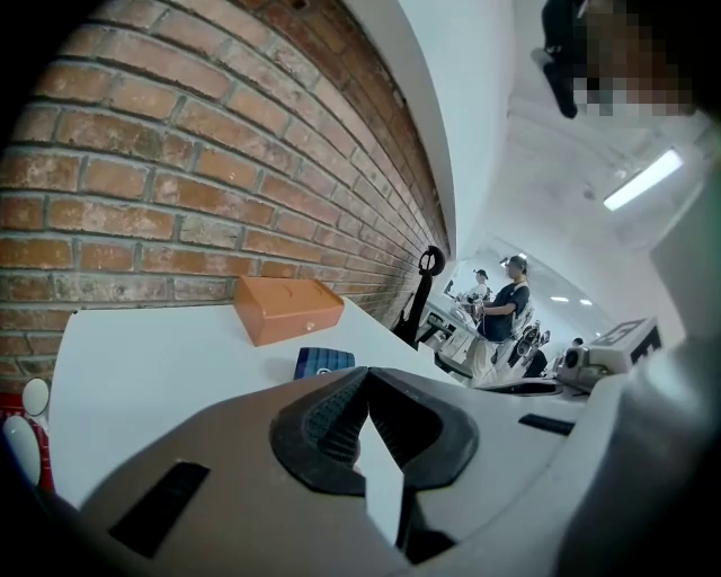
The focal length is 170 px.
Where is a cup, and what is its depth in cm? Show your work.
Position in the image: (322, 363)
Endpoints: (296, 363), (354, 363)
Apparent size = 354 − 296 = 58 px
Physical size ≈ 9.1 cm
Distance from the camera = focal length × physical size ÷ apparent size = 170 × 9.1 ÷ 58 = 26.7 cm
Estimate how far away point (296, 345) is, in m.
0.34
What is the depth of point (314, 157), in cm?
31.3
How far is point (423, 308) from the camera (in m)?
0.86
